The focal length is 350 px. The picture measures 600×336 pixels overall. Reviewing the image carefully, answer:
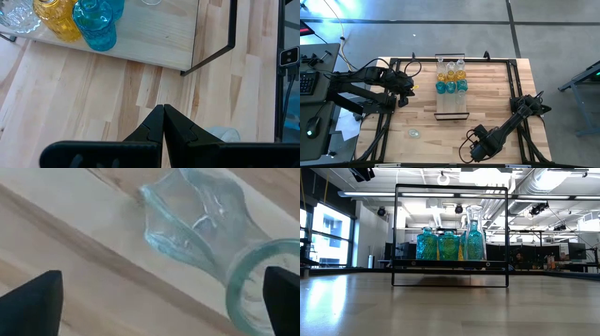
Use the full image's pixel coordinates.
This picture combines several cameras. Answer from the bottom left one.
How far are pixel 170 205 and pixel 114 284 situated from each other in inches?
2.67

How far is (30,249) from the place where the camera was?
227mm

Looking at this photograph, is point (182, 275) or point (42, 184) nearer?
point (42, 184)

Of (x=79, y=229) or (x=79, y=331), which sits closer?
(x=79, y=229)

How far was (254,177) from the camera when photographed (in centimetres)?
23.4

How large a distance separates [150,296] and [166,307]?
0.051 feet

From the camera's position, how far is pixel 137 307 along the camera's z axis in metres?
0.254

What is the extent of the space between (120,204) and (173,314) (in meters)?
0.092

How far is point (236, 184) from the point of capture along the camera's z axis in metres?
0.234

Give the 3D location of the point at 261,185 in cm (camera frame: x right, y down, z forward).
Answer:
(7.6, -4.6, 23.7)

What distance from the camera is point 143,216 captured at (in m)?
0.231

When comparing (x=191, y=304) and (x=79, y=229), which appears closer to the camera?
(x=79, y=229)

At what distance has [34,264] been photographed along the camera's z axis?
9.08 inches

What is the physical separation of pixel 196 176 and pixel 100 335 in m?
0.133

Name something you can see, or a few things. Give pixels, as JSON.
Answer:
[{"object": "clear vase", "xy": [212, 240]}]

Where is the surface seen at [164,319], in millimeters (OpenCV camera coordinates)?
(10, 49, 261)

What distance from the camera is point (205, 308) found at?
0.264 m

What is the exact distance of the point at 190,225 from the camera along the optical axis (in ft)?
0.784
